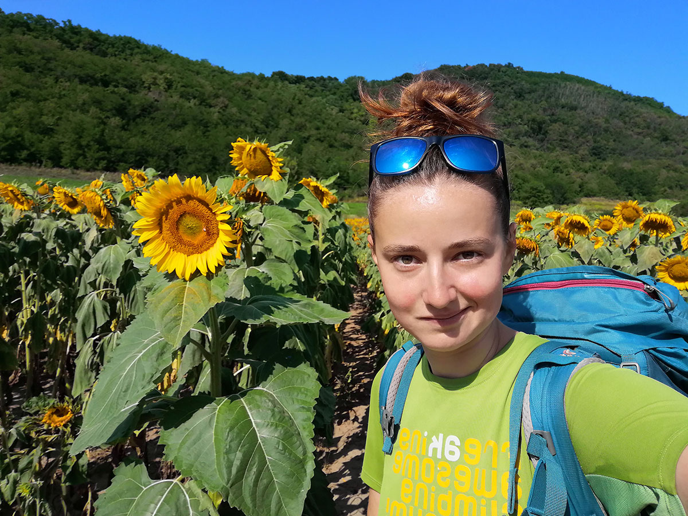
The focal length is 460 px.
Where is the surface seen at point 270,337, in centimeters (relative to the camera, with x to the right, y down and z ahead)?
(-30, 33, 190)

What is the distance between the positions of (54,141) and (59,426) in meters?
40.1

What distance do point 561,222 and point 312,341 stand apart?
2.83 meters

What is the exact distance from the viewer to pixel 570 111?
261 ft

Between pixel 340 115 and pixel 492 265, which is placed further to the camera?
pixel 340 115

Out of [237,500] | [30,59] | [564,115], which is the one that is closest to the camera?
[237,500]

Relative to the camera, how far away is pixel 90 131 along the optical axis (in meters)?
39.7

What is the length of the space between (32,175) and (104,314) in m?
27.6

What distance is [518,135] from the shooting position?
64312 mm

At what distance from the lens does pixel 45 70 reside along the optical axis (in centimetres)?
5128

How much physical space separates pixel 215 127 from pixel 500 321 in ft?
180

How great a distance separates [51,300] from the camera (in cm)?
446

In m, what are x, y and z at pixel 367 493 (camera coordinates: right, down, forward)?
(0.17, 1.70, 3.31)

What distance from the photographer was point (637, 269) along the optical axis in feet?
11.0

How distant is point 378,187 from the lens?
116 centimetres

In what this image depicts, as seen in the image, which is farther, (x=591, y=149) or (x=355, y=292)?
(x=591, y=149)

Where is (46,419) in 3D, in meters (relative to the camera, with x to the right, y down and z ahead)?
(-1.60, 0.87, 2.46)

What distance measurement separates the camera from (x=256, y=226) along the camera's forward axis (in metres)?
2.50

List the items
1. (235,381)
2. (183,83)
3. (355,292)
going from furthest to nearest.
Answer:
(183,83) → (355,292) → (235,381)

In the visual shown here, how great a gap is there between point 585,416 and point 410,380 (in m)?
0.53

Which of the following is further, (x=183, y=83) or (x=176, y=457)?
(x=183, y=83)

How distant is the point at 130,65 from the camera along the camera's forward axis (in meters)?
62.2

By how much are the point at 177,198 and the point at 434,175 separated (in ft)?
3.06
